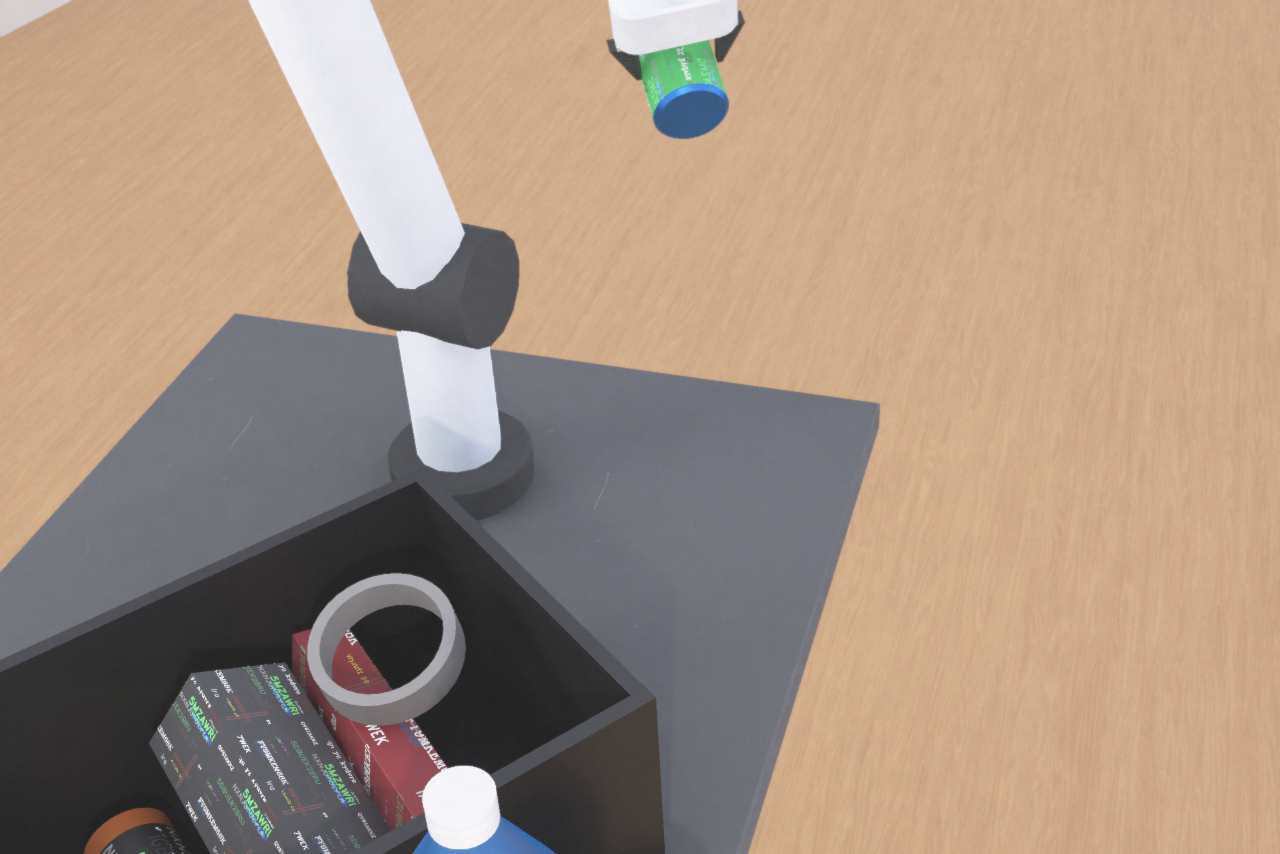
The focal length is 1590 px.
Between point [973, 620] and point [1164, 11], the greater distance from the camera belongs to point [1164, 11].
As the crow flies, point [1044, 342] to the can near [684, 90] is 164cm.
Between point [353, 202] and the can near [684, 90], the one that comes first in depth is point [353, 202].
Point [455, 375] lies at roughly 121cm from the camera.
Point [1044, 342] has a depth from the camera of 296cm.
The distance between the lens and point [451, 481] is 125cm.
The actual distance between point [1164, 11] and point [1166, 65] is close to 33cm.
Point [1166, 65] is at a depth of 386cm.
